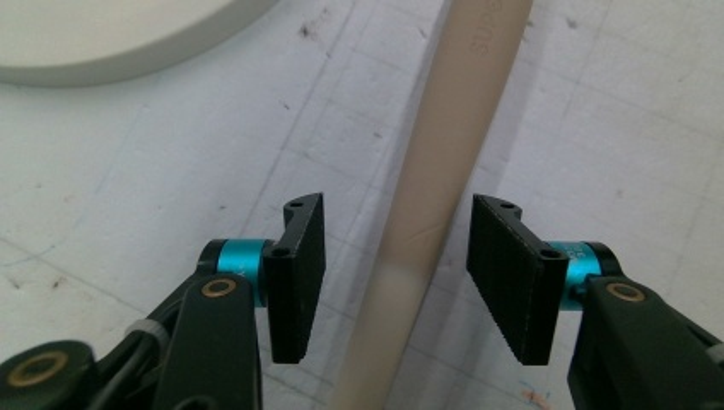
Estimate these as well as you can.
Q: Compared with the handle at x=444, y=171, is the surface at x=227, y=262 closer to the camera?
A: Yep
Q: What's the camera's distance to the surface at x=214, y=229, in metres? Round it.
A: Measured from the camera, the surface at x=214, y=229 is 0.12 metres away.
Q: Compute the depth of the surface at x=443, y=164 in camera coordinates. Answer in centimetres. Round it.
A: Along the camera's viewing axis, the surface at x=443, y=164 is 11 centimetres out.
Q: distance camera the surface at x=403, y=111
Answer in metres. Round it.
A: From the lens, the surface at x=403, y=111 is about 0.12 metres away.
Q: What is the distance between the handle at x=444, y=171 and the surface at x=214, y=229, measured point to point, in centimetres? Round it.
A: The segment joining the handle at x=444, y=171 and the surface at x=214, y=229 has a length of 7 centimetres.
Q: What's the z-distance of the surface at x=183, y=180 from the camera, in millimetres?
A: The camera sees the surface at x=183, y=180 at a depth of 120 millimetres.
